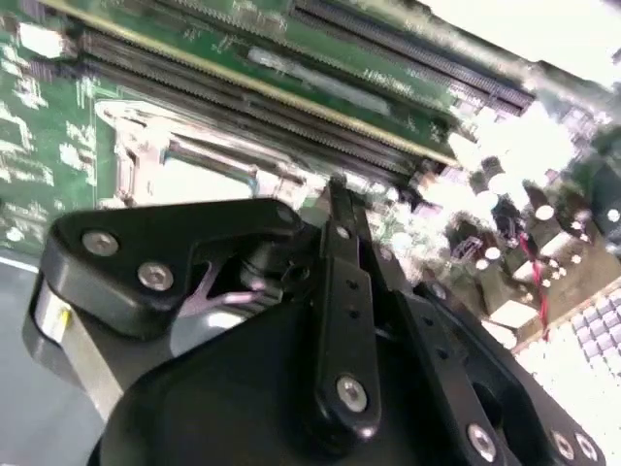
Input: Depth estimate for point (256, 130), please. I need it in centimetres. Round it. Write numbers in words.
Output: Sixteen centimetres
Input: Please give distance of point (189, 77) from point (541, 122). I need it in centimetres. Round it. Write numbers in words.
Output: Thirteen centimetres
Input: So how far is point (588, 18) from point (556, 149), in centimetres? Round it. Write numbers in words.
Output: Ten centimetres
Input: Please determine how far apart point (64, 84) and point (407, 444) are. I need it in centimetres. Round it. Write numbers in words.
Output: Seventeen centimetres
